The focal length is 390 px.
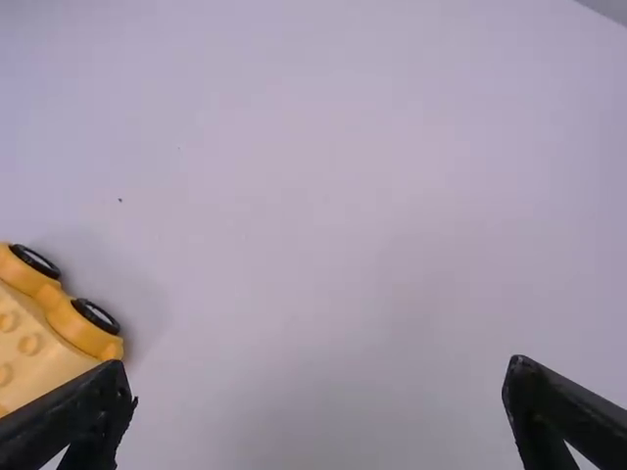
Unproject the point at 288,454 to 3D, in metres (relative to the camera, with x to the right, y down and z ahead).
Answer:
(-0.013, 0.105, 0.187)

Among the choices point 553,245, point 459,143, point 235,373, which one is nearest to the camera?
point 235,373

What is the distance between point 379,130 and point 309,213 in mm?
75

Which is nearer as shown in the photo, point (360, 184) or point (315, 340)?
point (315, 340)

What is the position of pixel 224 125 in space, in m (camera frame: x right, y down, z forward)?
(-0.058, -0.074, 0.249)

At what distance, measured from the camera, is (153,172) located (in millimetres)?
237

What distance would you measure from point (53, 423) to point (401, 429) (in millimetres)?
164

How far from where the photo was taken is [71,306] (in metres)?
0.181

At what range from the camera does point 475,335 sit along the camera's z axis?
0.208 metres

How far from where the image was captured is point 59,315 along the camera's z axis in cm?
17.7

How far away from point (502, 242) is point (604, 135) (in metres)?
0.112

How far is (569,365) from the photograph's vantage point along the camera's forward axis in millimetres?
203

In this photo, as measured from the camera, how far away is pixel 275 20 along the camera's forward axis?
0.281 metres

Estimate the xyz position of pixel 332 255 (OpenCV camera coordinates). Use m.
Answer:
(0.010, 0.009, 0.221)

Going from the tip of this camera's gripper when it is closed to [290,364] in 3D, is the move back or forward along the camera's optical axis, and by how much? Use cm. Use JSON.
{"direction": "forward", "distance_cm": 10.6}

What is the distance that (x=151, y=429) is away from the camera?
0.189m

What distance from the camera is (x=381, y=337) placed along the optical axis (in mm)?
206

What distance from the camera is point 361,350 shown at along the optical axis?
0.669 ft

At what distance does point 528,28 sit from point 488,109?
8.6 cm

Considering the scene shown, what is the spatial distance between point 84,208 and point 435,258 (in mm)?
209

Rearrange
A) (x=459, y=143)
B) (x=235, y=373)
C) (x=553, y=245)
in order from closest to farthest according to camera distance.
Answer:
1. (x=235, y=373)
2. (x=553, y=245)
3. (x=459, y=143)

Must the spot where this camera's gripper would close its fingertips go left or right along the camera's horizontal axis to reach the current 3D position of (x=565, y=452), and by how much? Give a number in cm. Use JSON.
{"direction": "right", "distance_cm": 5.2}

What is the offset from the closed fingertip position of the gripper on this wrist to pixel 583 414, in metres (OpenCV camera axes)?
(0.047, -0.004, -0.028)

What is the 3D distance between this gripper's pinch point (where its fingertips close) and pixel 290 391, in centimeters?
11.1

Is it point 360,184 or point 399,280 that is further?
point 360,184

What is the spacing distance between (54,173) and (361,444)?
23.7cm
